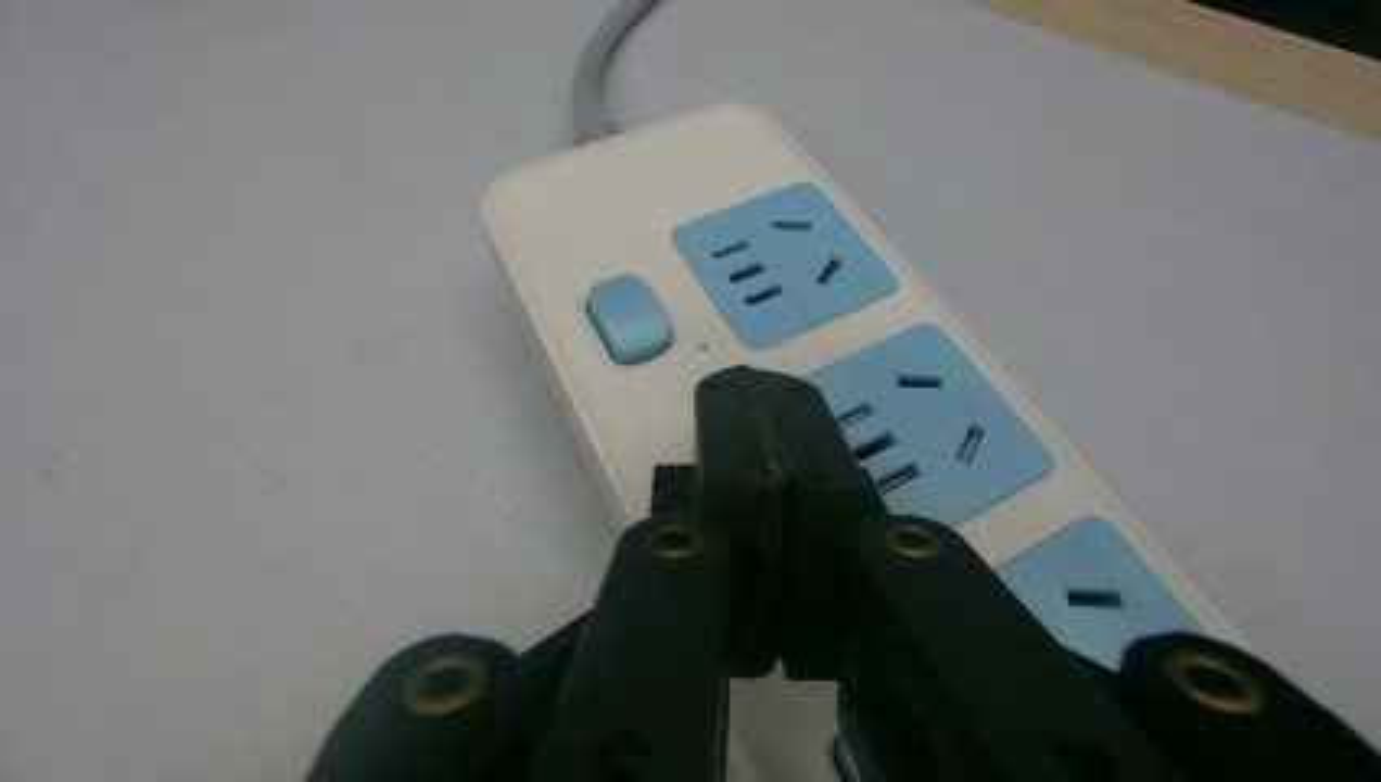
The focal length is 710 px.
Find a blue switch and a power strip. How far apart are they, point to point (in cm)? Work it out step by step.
Blue switch: at (626, 311), depth: about 12.6 cm
Power strip: at (698, 262), depth: about 13.5 cm
Gap across the image: about 1.7 cm
Depth gap = 13.5 - 12.6 = 0.9 cm
Total distance = sqrt(gap across the image^2 + depth gap^2) = sqrt(1.7^2 + 0.9^2) = 1.9 cm
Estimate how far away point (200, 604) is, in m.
0.129
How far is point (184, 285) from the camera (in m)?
0.170
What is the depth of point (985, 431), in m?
0.116
